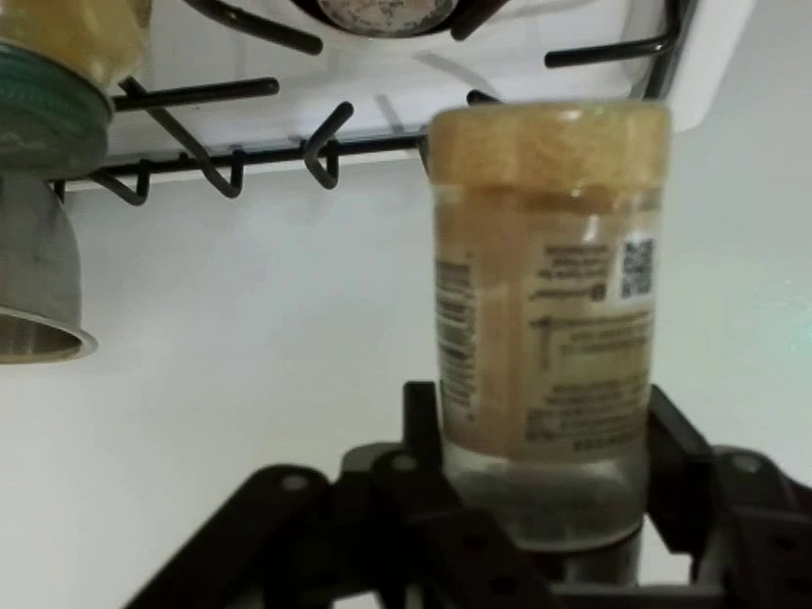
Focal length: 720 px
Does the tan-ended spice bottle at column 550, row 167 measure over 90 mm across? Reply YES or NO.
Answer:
NO
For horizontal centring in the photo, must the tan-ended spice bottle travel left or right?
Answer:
left
